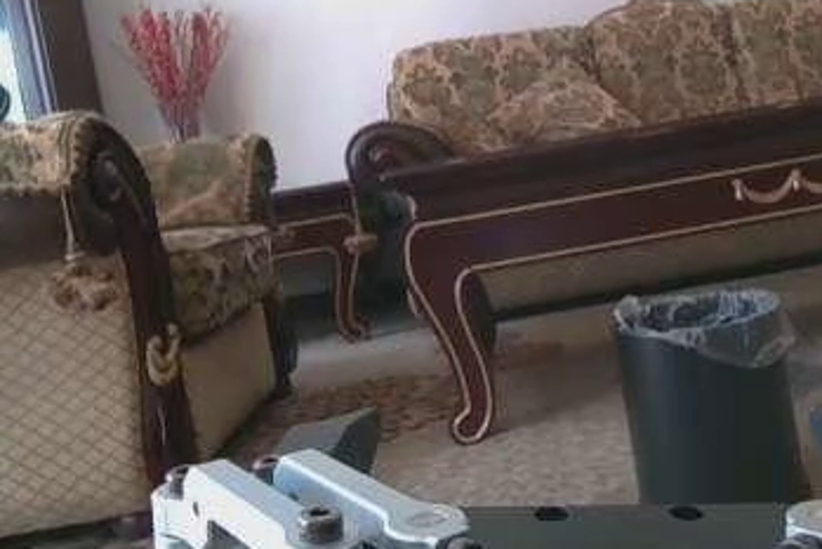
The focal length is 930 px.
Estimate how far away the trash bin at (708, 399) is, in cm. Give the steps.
Physical span ≈ 19.5 cm
Opposite edges: (628, 408), (787, 391)
Span in pixels = √((787 − 628)² + (408 − 391)²) = 160 px
Depth = focal length × physical span ÷ span in pixels = 930 × 19.5 ÷ 160 = 113.3 cm
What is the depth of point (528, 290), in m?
2.846
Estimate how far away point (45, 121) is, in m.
1.273
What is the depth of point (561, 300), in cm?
286.8
